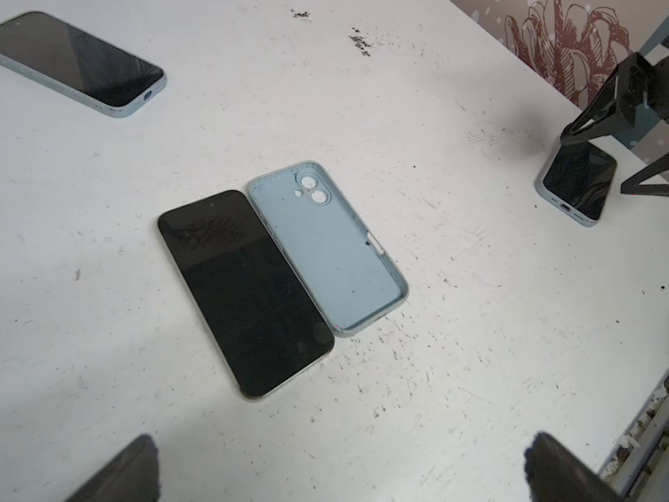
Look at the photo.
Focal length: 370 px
Centering the tool tip on the black phone @ (266, 323) calls for a sideways translation of 5 cm left.
The depth of the black phone @ (266, 323) is 26 cm.
The pale blue soft phone case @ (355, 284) sits 20 cm from the gripper's fingertips.
